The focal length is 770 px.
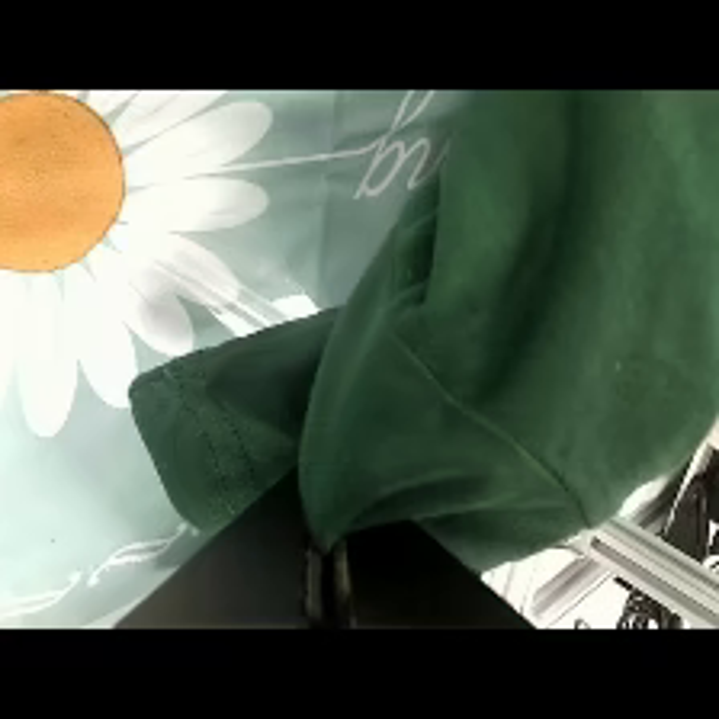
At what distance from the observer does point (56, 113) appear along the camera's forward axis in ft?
0.518

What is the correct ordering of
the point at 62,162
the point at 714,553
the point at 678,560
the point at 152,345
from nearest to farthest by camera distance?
the point at 62,162, the point at 152,345, the point at 678,560, the point at 714,553

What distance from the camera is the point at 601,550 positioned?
15.15 inches

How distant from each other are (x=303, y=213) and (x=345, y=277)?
0.031 m

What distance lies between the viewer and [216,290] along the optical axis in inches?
8.19

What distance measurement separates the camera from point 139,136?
173 mm

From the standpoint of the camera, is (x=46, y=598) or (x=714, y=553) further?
(x=714, y=553)

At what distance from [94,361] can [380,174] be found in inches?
3.97

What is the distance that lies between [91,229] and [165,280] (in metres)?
0.025

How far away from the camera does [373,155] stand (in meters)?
0.226

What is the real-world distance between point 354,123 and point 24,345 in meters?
0.107

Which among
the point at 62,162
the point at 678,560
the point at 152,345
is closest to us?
the point at 62,162

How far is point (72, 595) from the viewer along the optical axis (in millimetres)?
220

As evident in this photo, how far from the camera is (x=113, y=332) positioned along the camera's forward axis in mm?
192

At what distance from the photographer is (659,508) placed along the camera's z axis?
0.599 meters

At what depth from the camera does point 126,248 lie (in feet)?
0.602

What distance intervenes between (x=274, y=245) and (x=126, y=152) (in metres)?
0.054

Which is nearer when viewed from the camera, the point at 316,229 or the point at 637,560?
the point at 316,229

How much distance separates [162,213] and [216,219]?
0.054 ft

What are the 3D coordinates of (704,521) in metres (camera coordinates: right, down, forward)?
(0.285, 0.116, 0.595)

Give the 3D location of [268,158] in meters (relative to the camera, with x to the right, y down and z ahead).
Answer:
(-0.017, -0.055, 0.200)

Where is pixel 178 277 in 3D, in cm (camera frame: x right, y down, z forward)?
(-4.0, -2.4, 19.8)

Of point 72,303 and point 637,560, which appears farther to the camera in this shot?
point 637,560
